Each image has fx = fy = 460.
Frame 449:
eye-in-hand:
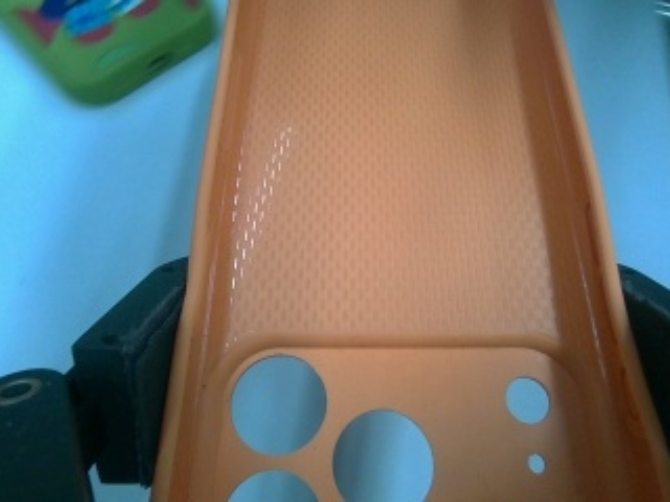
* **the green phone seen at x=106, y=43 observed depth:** 19.5 cm
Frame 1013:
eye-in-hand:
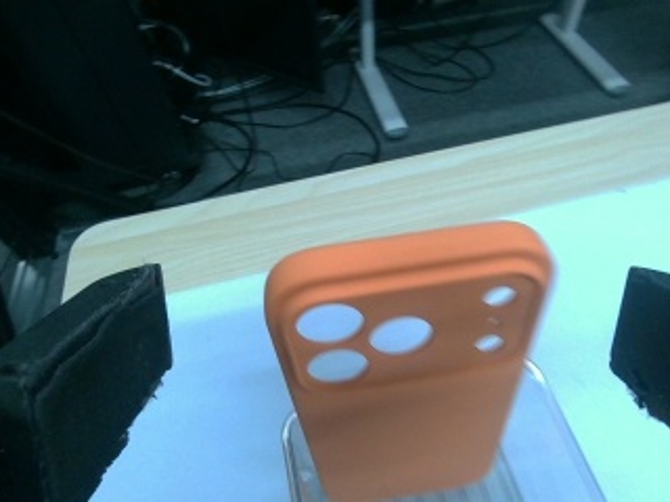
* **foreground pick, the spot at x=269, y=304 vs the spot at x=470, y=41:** The spot at x=269, y=304
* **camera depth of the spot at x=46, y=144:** 113.5 cm
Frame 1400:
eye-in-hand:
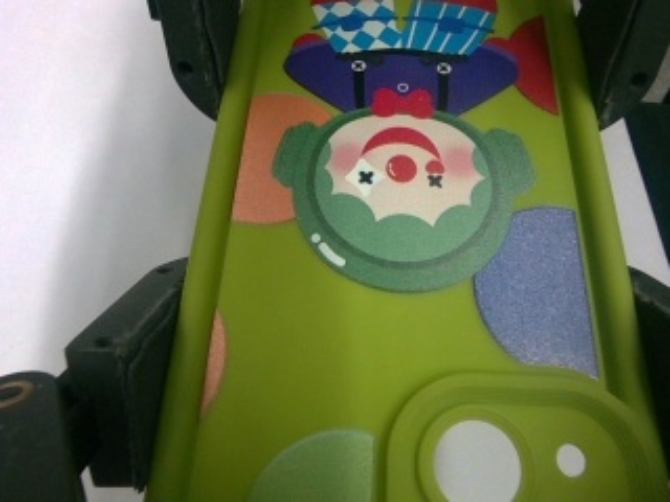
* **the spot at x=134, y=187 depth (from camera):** 18.6 cm
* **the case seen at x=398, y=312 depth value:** 7.0 cm
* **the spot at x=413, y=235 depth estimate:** 7.5 cm
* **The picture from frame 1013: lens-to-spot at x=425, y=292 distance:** 10.8 cm
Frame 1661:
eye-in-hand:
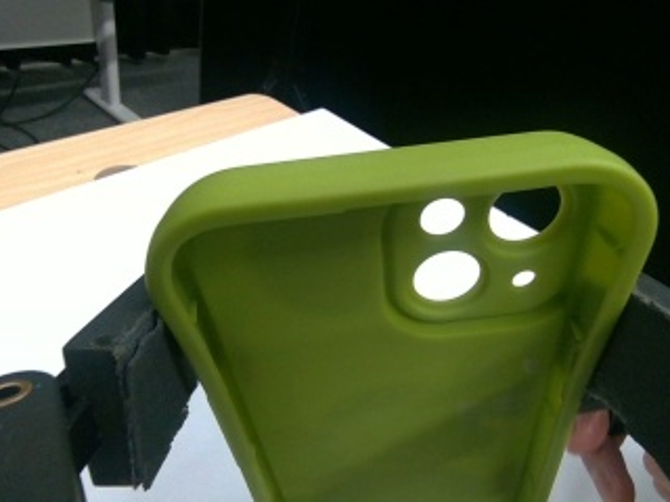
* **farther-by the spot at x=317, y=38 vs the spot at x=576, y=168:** 134.5 cm
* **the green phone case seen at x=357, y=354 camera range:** 8.3 cm
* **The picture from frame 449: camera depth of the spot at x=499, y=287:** 9.0 cm
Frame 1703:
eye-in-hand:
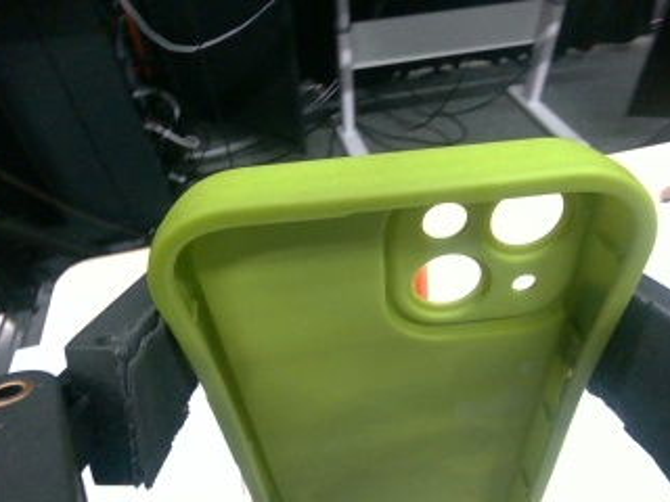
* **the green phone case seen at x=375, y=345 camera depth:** 8.1 cm
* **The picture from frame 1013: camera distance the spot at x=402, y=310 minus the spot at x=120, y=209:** -114.9 cm
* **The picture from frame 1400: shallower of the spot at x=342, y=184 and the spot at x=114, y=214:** The spot at x=342, y=184
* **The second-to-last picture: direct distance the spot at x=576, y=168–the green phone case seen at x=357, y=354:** 4.7 cm
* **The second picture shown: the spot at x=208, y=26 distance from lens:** 134.6 cm
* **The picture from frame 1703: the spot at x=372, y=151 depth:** 165.9 cm
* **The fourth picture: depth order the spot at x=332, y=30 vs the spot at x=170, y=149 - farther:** The spot at x=332, y=30
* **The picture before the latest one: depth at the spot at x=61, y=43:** 150.7 cm
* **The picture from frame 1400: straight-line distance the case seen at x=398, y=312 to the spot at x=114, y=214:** 15.0 cm
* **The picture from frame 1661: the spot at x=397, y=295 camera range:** 7.8 cm
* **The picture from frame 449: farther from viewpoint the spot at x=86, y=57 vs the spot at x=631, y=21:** The spot at x=631, y=21
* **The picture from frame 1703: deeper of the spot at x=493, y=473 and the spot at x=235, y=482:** The spot at x=235, y=482
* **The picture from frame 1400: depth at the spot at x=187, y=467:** 6.3 cm
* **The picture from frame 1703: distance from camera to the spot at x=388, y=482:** 10.4 cm
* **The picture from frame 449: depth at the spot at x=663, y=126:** 21.1 cm
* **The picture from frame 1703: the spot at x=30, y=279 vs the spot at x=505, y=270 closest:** The spot at x=505, y=270
